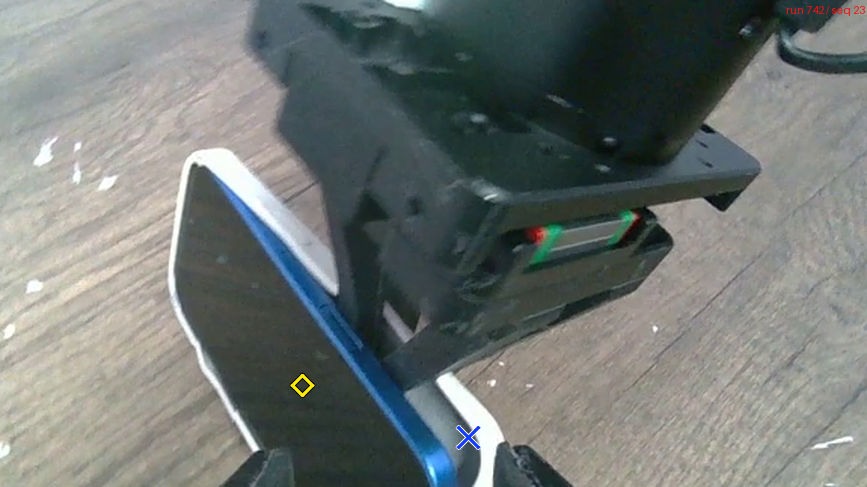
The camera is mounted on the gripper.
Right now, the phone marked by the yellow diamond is 8 centimetres from the gripper tips.
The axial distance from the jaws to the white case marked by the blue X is 4 centimetres.
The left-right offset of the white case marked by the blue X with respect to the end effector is 2 centimetres to the right.
